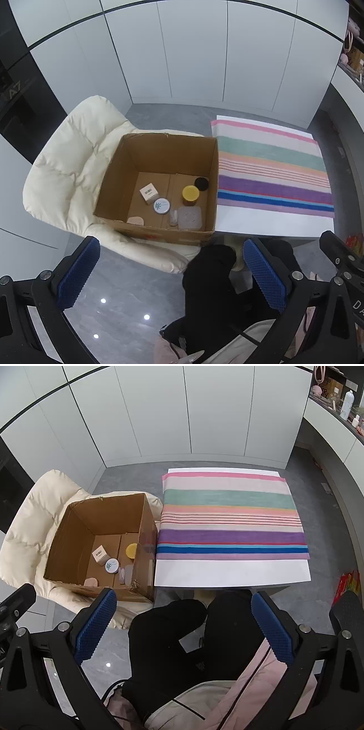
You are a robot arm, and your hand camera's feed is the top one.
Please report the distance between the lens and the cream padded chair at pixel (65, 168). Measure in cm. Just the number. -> 48.5
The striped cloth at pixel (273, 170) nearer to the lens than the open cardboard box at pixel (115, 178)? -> no
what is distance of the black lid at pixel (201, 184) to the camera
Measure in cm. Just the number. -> 65.1
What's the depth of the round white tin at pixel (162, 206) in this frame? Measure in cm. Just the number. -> 59.8
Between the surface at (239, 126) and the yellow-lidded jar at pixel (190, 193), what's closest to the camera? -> yellow-lidded jar at pixel (190, 193)
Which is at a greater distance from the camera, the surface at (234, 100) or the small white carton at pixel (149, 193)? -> surface at (234, 100)
